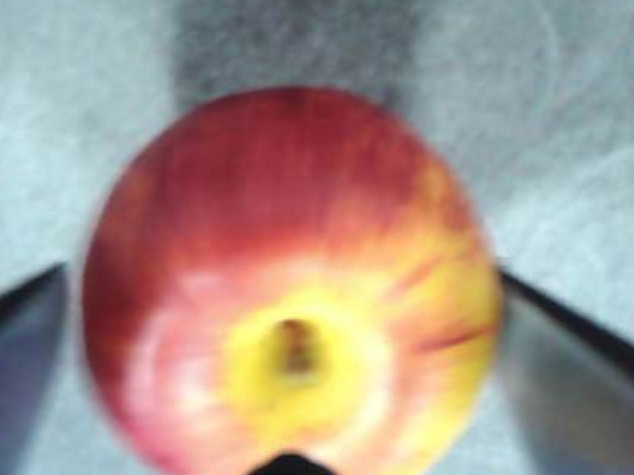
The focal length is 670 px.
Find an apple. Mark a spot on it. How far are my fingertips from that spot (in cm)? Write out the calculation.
Where the fingertips would meet: pixel (281, 279), depth: about 13.4 cm
Apple: pixel (291, 279), depth: about 9.4 cm
Ahead = object depth - fingertip depth = 9.4 - 13.4 = -4.0 cm
Right of the fingertips: about 0.1 cm
Down from the fingertips: about -0.8 cm
Straight-line distance = sqrt(ahead^2 + right^2 + down^2) = sqrt((-4.0)^2 + 0.1^2 + (-0.8)^2) = 4.1 cm
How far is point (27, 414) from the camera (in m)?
0.109
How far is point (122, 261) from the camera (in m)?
0.098
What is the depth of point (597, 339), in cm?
10.0
